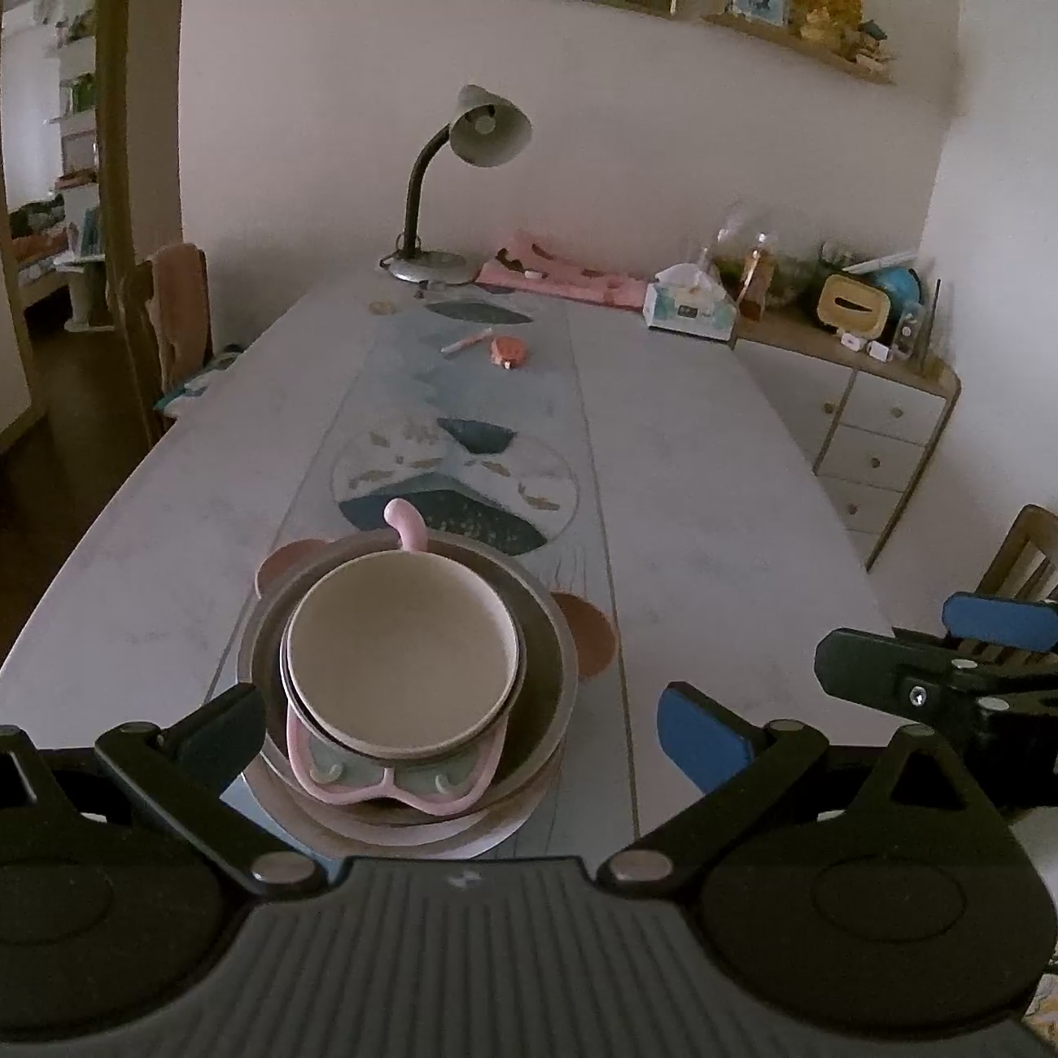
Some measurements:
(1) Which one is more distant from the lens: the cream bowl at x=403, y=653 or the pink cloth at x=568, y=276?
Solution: the pink cloth
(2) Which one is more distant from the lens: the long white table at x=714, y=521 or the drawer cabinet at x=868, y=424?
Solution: the drawer cabinet
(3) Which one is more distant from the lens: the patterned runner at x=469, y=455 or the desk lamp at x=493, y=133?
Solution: the desk lamp
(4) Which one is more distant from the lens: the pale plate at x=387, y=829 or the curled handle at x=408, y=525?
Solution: the curled handle
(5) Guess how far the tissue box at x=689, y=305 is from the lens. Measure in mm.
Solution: approx. 1003 mm
